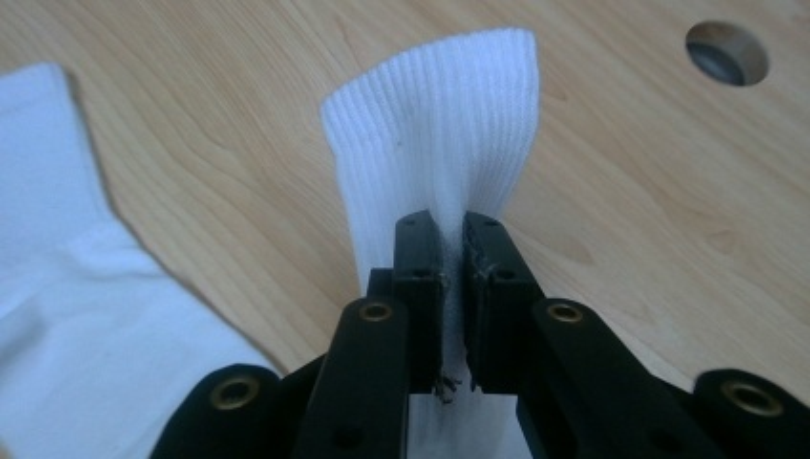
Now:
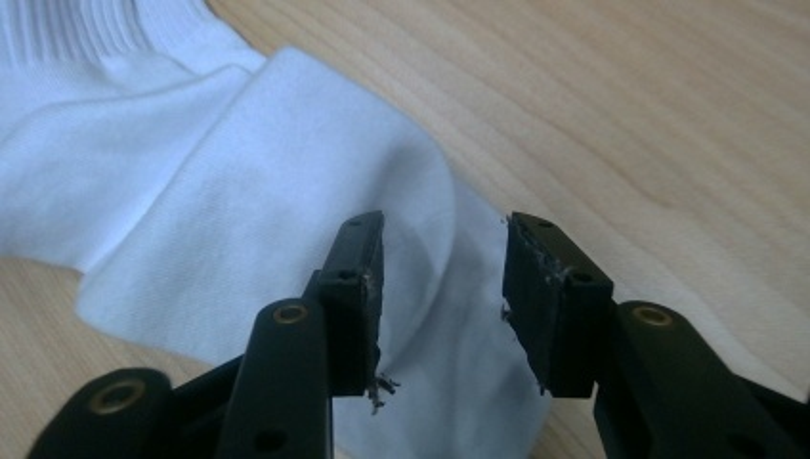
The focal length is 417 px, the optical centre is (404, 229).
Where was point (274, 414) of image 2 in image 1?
on the gripper
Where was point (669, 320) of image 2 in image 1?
on the gripper
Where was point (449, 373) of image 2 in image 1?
out of view
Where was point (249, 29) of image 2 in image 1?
[142, 226]
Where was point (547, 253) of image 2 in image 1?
on the gripper
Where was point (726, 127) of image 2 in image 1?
hidden
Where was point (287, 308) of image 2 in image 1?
on the gripper
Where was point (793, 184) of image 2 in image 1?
hidden
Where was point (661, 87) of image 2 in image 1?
hidden
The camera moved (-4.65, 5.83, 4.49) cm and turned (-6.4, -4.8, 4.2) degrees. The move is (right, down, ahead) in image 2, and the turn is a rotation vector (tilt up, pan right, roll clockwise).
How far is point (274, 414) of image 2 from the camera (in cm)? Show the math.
Same point in image 1: it moves with the camera, so can't triangulate
Estimated depth ≈ 5.1 cm
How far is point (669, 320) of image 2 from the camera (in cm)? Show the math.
Same point in image 1: it moves with the camera, so can't triangulate
Estimated depth ≈ 6.7 cm
